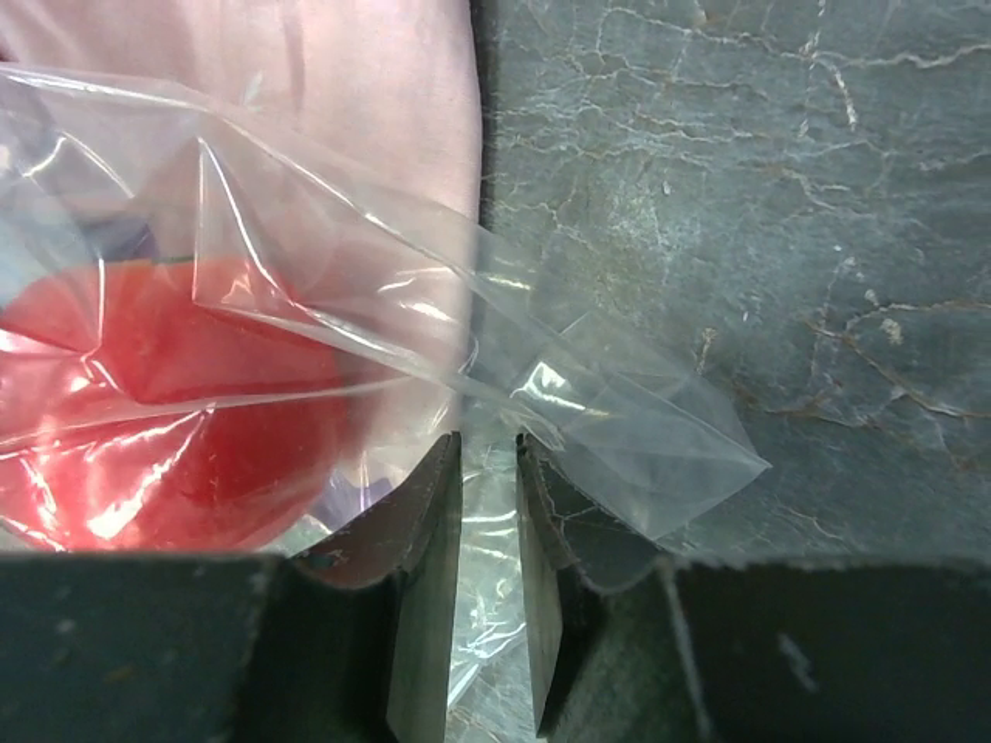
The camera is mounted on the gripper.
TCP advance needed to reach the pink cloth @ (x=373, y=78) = 6 cm
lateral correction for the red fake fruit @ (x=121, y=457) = left
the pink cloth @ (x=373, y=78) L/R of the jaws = left
